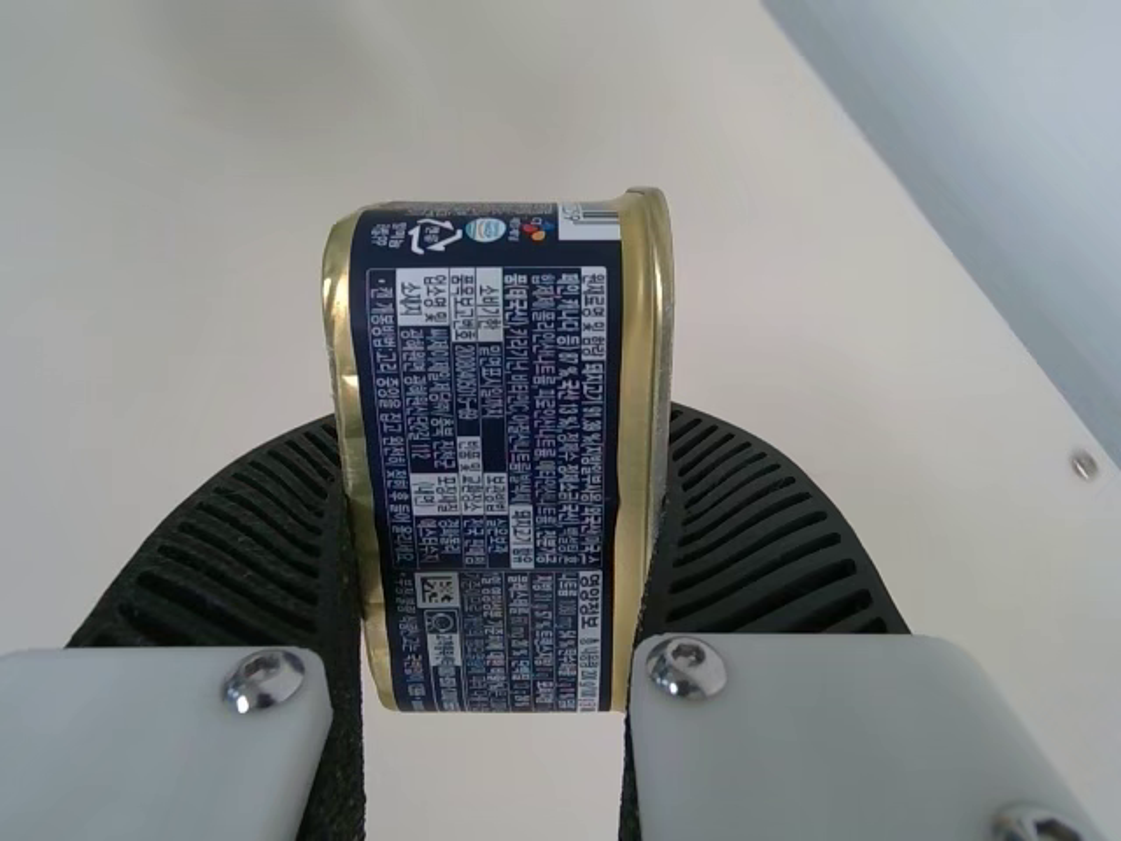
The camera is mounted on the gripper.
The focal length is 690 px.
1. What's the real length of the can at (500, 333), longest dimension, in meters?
0.077 meters
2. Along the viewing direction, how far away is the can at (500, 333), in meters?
0.089 meters
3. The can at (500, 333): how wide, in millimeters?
45 millimeters
